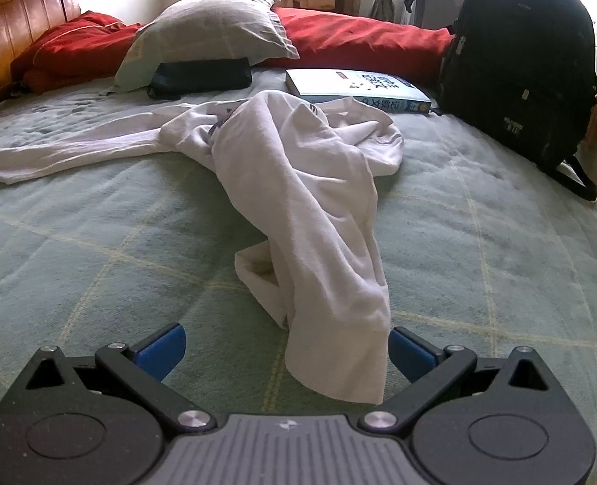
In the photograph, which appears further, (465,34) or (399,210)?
(465,34)

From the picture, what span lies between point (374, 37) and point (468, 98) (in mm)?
328

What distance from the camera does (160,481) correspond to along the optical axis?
0.120ft

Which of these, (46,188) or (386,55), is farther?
(386,55)

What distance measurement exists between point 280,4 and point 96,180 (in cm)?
170.9

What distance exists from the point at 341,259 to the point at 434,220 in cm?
17.1

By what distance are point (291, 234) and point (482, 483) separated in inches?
5.82

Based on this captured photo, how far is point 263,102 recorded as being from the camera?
0.744 ft

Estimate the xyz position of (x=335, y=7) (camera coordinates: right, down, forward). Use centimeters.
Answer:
(22.6, -135.8, 144.3)

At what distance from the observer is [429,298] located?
0.748ft

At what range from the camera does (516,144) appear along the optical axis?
0.489 meters

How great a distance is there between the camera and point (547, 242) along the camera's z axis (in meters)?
0.300

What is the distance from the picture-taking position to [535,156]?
46.9cm

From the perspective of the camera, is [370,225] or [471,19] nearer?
[370,225]

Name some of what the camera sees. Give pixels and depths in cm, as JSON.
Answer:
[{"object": "black backpack", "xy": [523, 61], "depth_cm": 42.1}, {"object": "green bedspread", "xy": [490, 239], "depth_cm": 28.6}, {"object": "white garment", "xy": [299, 201], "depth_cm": 17.8}, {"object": "book", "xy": [354, 87], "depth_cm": 54.1}]

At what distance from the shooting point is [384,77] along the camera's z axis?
60.8 cm

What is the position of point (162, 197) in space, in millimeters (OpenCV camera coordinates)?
(-137, -47, 296)

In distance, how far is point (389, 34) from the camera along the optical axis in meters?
0.717
